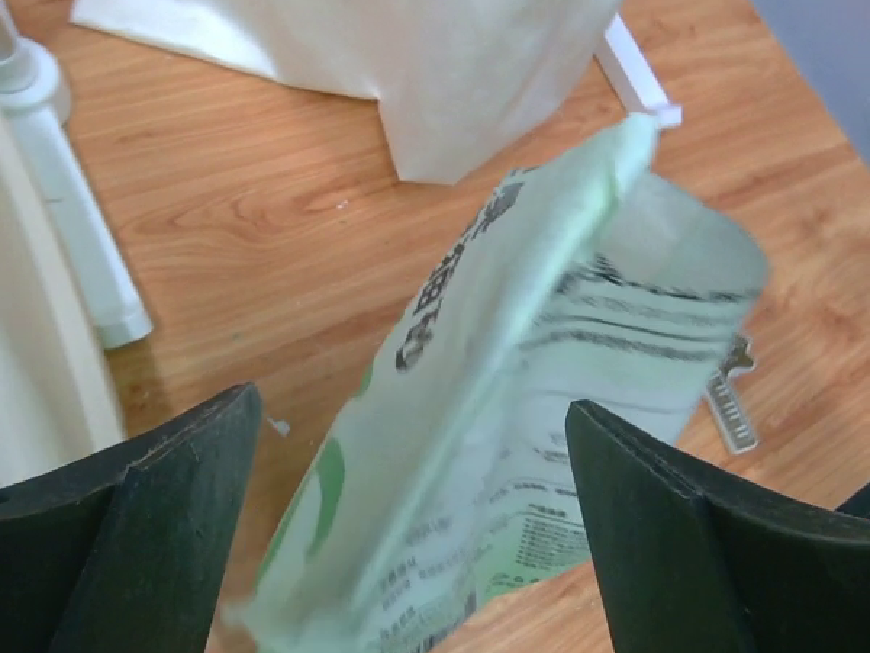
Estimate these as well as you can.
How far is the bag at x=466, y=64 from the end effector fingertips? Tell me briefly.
It's 21.4 centimetres.
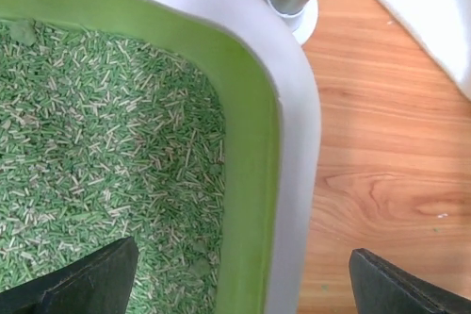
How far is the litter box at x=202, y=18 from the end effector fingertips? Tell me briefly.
It's 8.5 centimetres.
